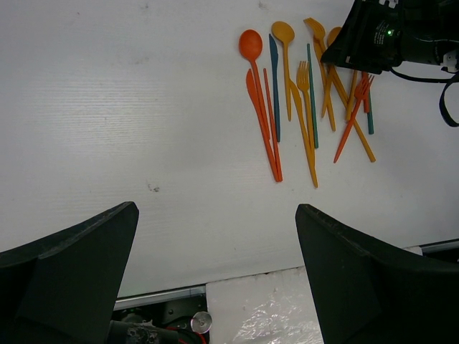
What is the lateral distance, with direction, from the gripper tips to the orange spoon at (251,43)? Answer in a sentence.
Seen from the wrist camera, the orange spoon at (251,43) is offset from the fingertips by 4.3 centimeters right.

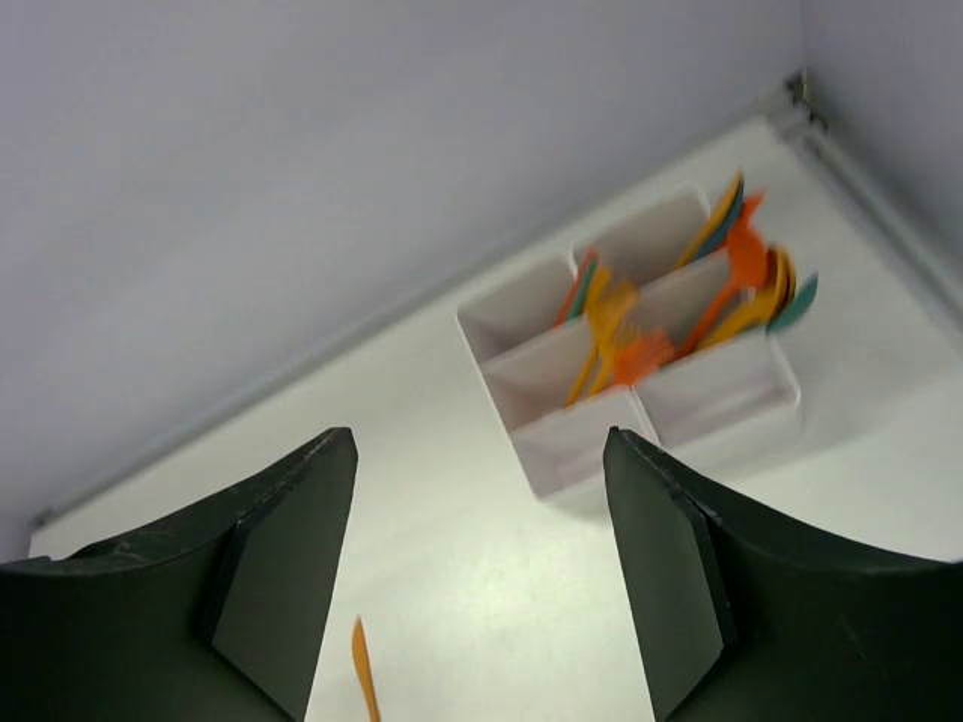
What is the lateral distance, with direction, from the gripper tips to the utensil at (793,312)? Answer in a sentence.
Seen from the wrist camera, the utensil at (793,312) is offset from the fingertips by 17.8 centimeters right.

